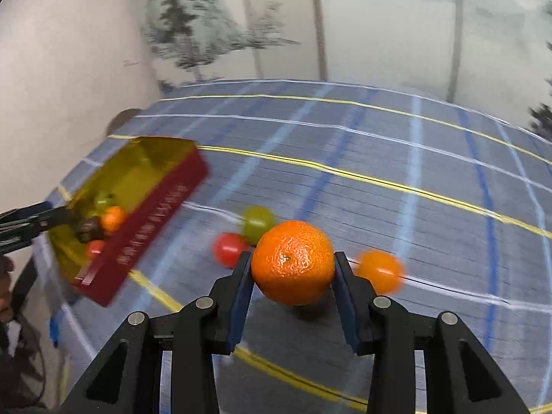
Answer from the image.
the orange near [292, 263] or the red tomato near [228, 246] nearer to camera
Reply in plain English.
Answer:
Of the orange near [292, 263] and the red tomato near [228, 246], the camera is closer to the orange.
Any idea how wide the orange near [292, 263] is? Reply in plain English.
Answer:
A gripper closing on the orange near [292, 263] needs an opening of about 0.038 m.
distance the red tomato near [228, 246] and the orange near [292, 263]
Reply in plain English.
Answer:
A string stretched from the red tomato near [228, 246] to the orange near [292, 263] would measure 0.107 m.
